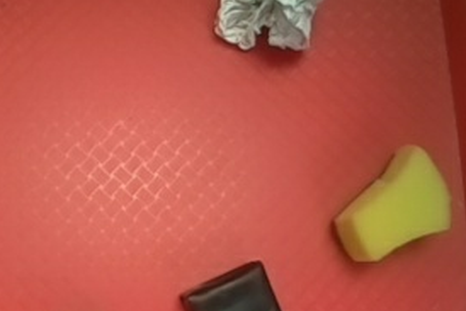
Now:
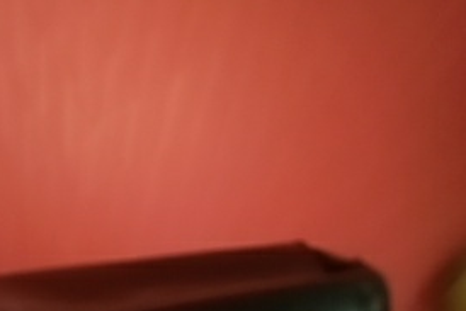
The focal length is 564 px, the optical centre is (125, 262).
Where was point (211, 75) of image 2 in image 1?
[223, 167]
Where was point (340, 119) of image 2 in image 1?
[277, 166]
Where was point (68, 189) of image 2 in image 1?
[186, 223]
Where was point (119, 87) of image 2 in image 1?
[192, 182]
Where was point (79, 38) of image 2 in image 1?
[173, 170]
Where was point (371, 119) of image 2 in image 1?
[290, 161]
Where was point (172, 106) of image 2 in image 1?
[213, 182]
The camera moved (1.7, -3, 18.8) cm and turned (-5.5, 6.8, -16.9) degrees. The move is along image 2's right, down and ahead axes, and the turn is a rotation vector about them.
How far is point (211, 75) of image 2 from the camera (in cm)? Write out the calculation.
Same point in image 1: (223, 167)
Lens distortion: small
With the camera's turn undone = (223, 167) rotated by (5.5, -6.8, 16.9) degrees = (188, 136)
Shift in y = 136 - 75 = 61 px
Pixels from centre = 136 - 262 = -126 px
Depth = (focal length × move down - pixels from centre × move ahead) / shift = (564 × (-3) - (-126) × 18.8) / 61 = (-1692 - (-2368.8)) / 61 = 676.8 / 61 = 11.1 cm
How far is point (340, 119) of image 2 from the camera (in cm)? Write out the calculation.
Same point in image 1: (277, 166)
Lens distortion: small
With the camera's turn undone = (277, 166) rotated by (5.5, -6.8, 16.9) degrees = (239, 152)
Shift in x = 239 - 340 = -101 px
Pixels from centre = 239 - 125 = 114 px
Depth = (focal length × move right - pixels from centre × move ahead) / shift = (564 × 1.7 - 114 × 18.8) / (-101) = (958.8 - 2143.2) / (-101) = -1184.4 / (-101) = 11.7 cm
